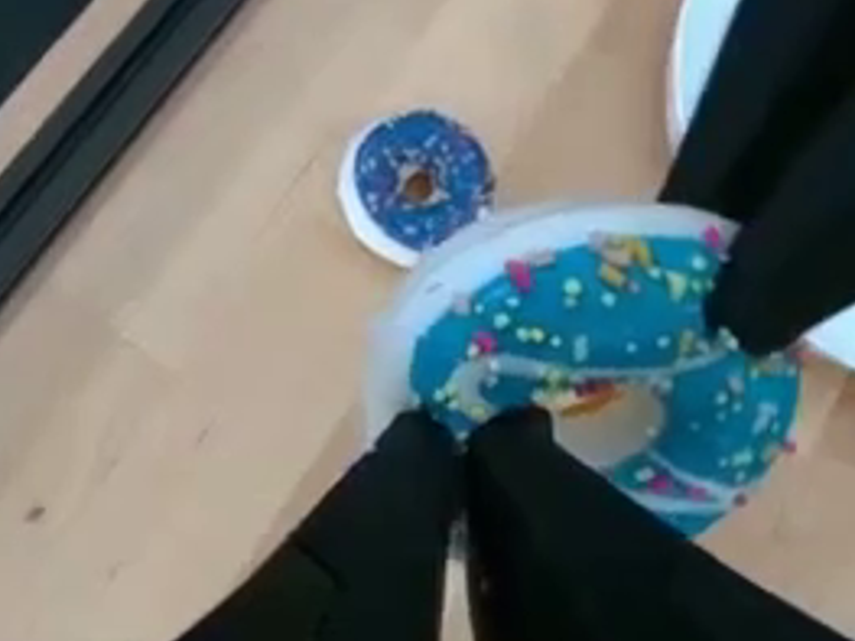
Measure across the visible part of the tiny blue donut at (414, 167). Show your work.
Physical size ~ 4.9 cm
Edge pixels: (351, 222), (474, 137)
Size in the image = sqrt((474 - 351)**2 + (222 - 137)**2) = 150 px
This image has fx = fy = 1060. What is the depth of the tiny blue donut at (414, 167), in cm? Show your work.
Depth = focal length * physical size / size in the image = 1060 * 4.9 / 150 = 34.6 cm
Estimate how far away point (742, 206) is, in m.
0.109
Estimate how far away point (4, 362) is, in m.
0.298
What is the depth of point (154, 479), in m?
0.302
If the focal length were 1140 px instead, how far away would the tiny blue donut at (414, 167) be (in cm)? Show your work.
Depth = focal length * physical size / size in the image = 1140 * 4.9 / 150 = 37.2 cm
